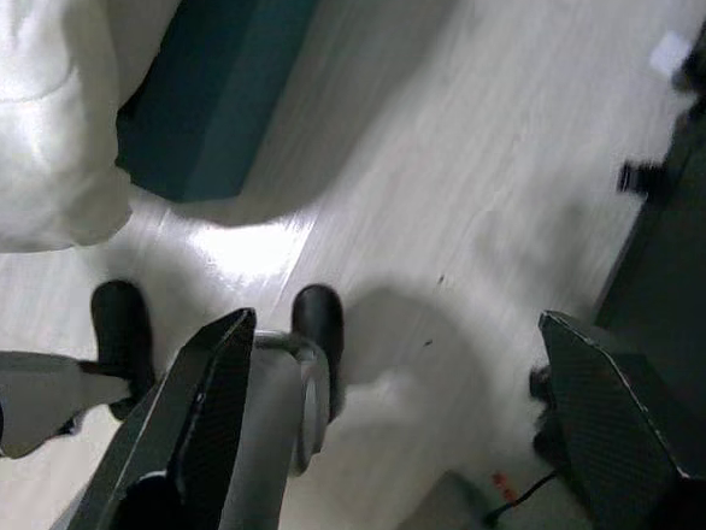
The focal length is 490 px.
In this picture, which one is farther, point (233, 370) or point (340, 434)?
point (340, 434)

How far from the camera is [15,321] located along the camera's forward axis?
64.2 centimetres

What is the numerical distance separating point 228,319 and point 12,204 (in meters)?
0.230

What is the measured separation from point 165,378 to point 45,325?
67.6 cm

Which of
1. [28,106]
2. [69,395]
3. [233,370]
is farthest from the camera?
[69,395]

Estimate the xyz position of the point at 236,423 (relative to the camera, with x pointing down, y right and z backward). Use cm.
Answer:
(2.9, -2.1, -8.8)

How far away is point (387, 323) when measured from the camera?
24.50 inches

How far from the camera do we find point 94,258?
2.084 ft

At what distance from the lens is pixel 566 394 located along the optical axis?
0.100 metres

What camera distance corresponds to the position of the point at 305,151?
0.608m

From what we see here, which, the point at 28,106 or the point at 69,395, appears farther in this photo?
the point at 69,395

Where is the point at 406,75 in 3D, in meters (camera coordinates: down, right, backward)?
(-0.233, 0.066, -0.596)

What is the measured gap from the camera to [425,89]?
59.7 centimetres

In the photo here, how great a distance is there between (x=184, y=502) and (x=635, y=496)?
6.7 centimetres

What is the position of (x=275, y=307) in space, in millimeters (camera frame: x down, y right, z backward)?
(55, -100, -627)

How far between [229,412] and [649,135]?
2.195 feet

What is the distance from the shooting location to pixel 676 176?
559mm

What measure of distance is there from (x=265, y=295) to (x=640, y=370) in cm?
57.0

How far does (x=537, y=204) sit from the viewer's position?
60.4cm

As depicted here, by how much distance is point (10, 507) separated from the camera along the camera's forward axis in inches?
26.77

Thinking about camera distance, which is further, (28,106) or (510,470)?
(510,470)

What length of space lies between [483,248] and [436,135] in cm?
15.3

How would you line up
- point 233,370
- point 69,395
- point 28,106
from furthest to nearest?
point 69,395 > point 28,106 > point 233,370
